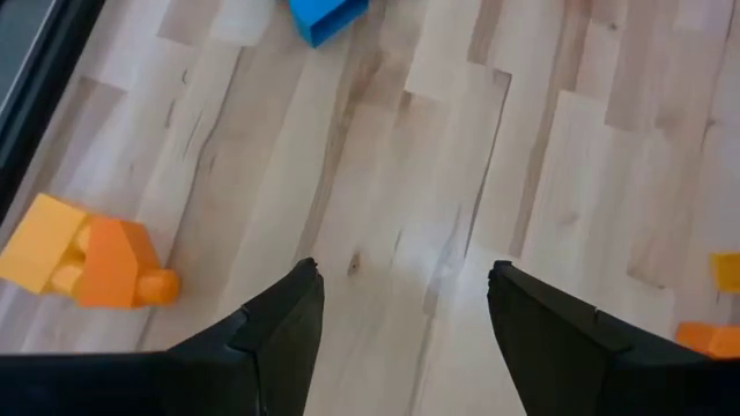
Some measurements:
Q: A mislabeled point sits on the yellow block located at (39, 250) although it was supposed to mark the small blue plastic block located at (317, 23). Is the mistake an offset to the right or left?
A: left
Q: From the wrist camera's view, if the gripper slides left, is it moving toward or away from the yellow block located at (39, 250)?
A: toward
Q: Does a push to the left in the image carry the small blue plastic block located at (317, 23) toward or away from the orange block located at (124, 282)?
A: toward
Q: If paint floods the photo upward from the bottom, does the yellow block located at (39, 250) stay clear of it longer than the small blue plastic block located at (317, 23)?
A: no
